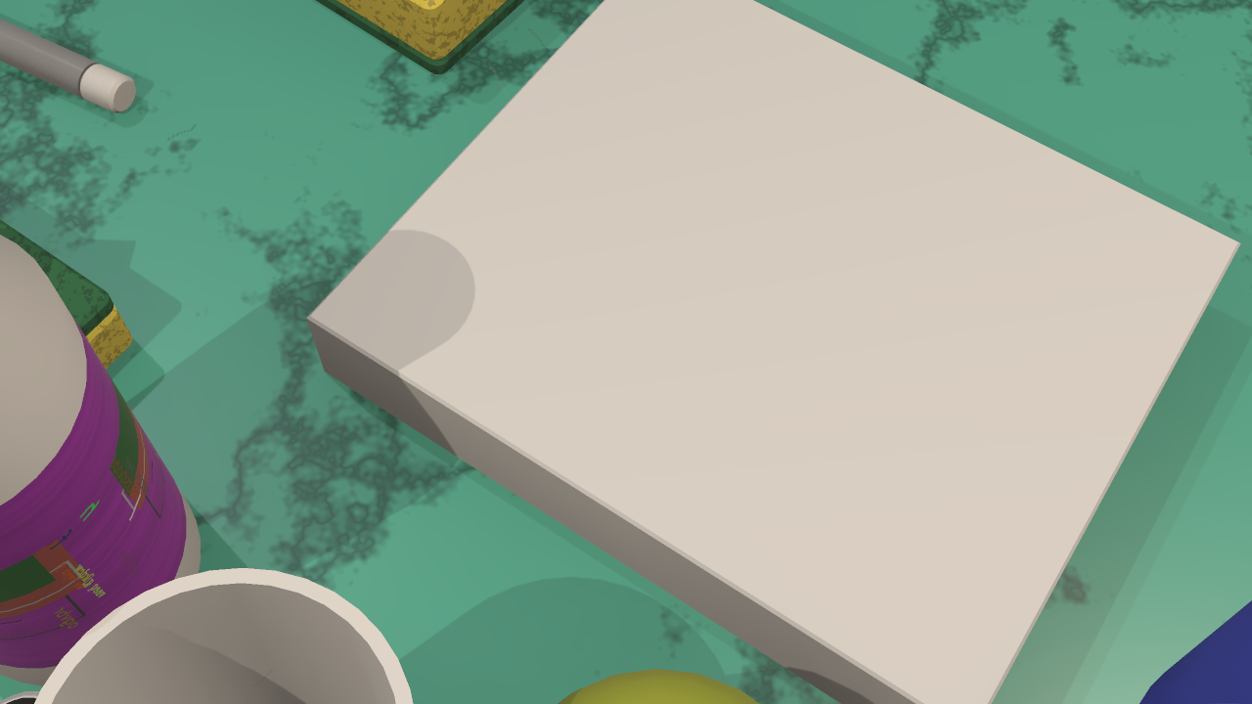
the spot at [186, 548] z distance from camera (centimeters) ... 34.1
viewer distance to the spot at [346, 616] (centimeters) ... 25.6
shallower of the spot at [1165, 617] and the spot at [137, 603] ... spot at [137, 603]
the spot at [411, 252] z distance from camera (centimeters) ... 36.6
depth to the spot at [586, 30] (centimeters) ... 40.7
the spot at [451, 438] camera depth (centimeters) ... 36.0
